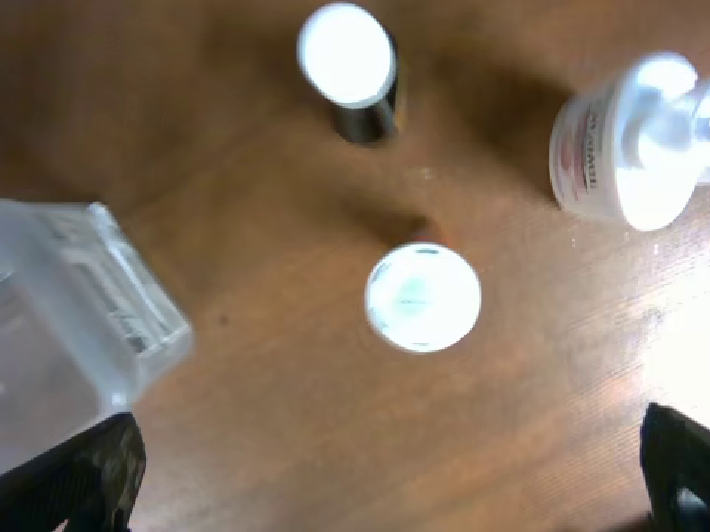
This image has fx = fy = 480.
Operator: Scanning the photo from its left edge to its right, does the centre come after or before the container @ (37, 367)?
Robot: after
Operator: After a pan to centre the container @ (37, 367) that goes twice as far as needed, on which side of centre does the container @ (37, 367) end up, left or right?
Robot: right
